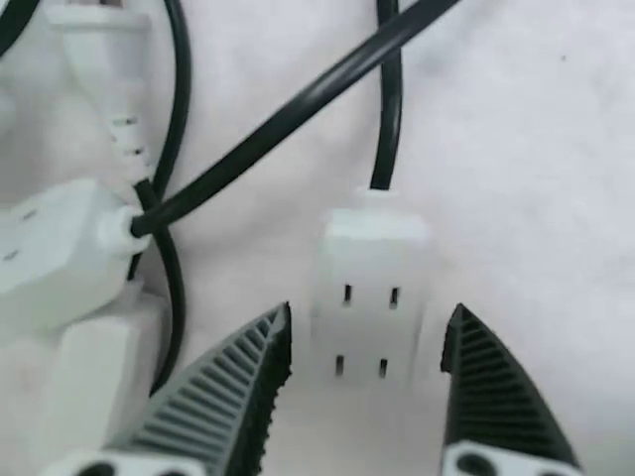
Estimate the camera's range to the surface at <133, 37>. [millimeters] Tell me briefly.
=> The distance from the camera to the surface at <133, 37> is 105 millimeters.
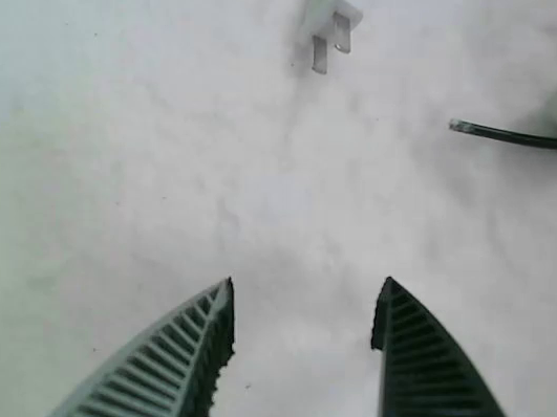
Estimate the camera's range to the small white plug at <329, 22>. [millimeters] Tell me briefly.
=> The distance from the camera to the small white plug at <329, 22> is 164 millimeters.
